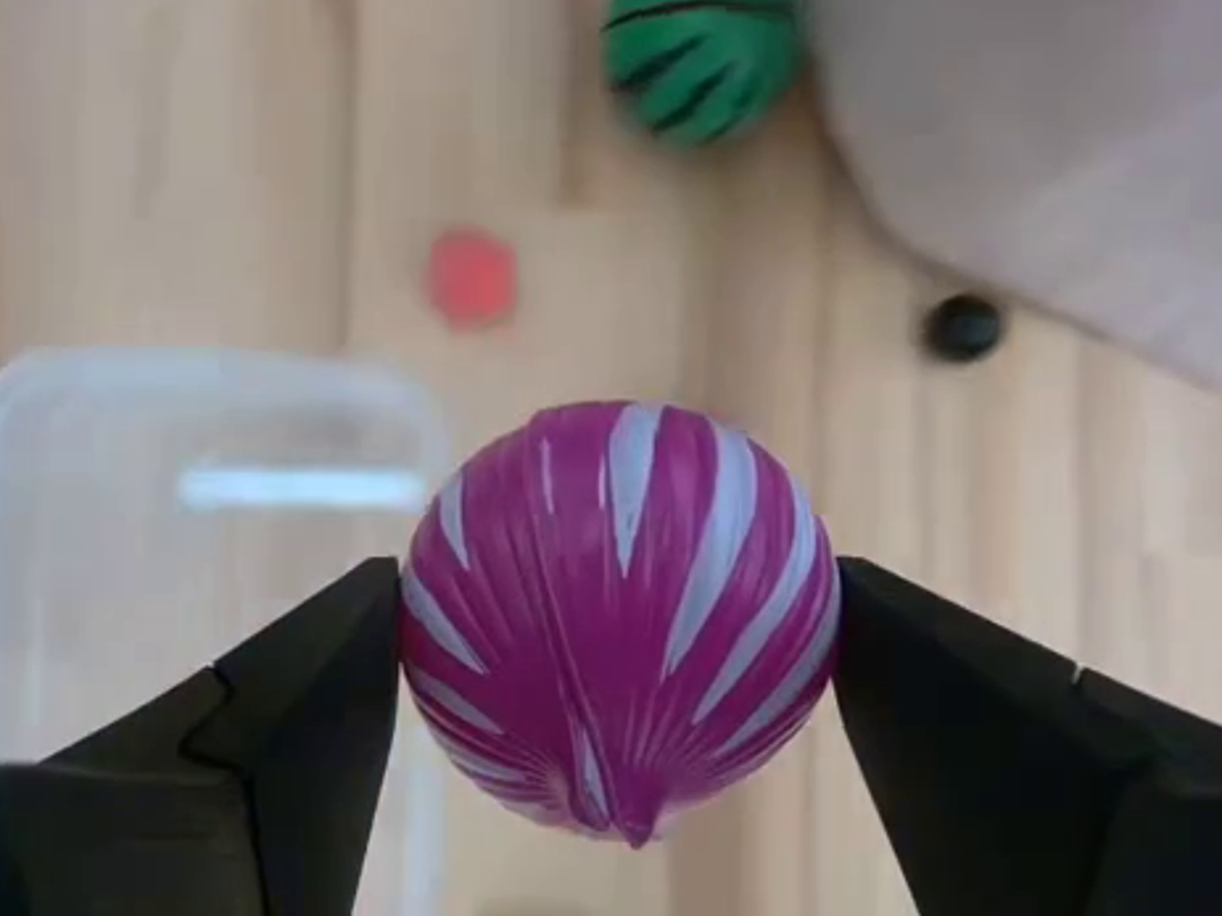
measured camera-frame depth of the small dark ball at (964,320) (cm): 28
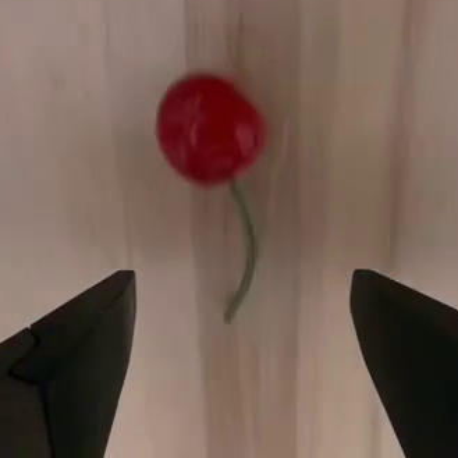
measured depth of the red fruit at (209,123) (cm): 10
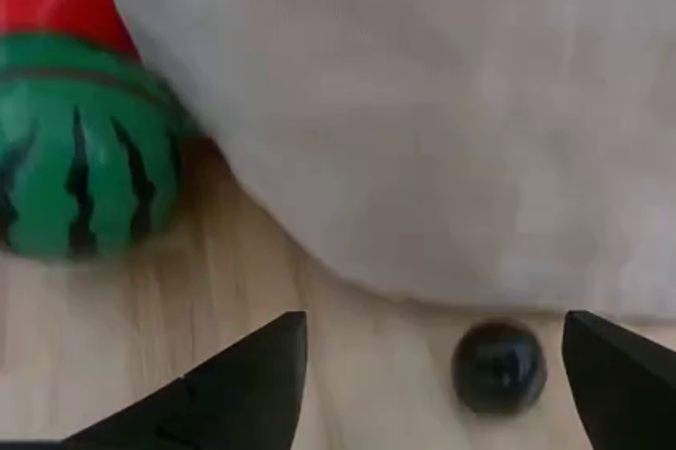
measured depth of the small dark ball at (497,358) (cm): 13
